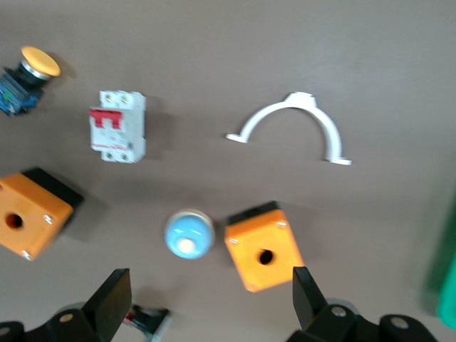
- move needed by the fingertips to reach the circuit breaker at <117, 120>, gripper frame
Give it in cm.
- Left: 10.2 centimeters, up: 9.8 centimeters, forward: 12.9 centimeters
